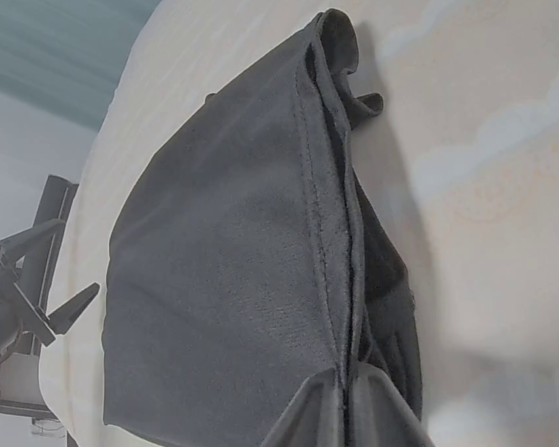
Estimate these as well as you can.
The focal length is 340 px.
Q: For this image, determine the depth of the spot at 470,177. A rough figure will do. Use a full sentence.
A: The spot at 470,177 lies at roughly 10cm from the camera.
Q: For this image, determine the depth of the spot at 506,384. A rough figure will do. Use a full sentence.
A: The spot at 506,384 lies at roughly 8cm from the camera.
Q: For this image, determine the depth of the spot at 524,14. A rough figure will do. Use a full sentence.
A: The spot at 524,14 lies at roughly 9cm from the camera.
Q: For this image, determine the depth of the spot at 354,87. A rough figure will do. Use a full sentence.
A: The spot at 354,87 lies at roughly 15cm from the camera.
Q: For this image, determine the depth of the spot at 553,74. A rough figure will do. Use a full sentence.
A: The spot at 553,74 lies at roughly 8cm from the camera.
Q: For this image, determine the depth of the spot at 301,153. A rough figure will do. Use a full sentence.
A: The spot at 301,153 lies at roughly 13cm from the camera.
